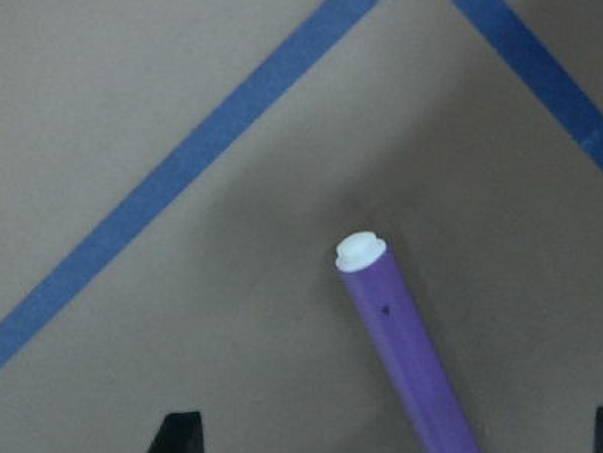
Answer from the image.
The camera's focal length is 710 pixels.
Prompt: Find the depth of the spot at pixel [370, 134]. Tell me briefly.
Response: Roughly 8 inches from the viewpoint.

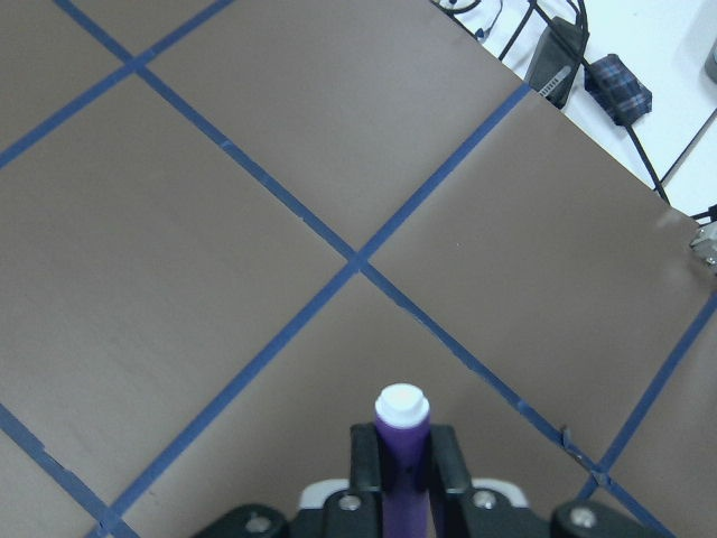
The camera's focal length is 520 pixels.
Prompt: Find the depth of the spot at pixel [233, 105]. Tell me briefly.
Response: Roughly 16 inches from the viewpoint.

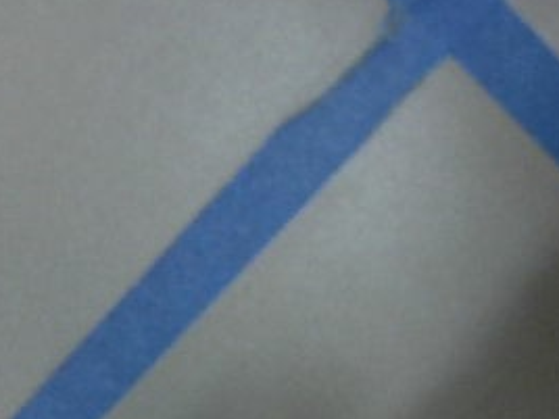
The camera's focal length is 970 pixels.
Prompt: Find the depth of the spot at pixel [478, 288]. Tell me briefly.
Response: Roughly 5 inches from the viewpoint.

